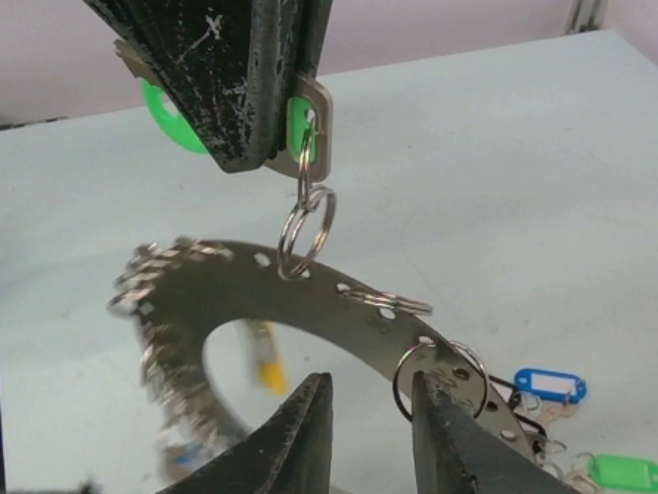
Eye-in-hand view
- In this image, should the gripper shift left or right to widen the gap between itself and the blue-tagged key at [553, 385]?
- left
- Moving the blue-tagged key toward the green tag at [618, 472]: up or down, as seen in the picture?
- down
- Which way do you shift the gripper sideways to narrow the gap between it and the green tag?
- right
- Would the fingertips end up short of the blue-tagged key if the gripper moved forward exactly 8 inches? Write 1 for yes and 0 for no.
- 0
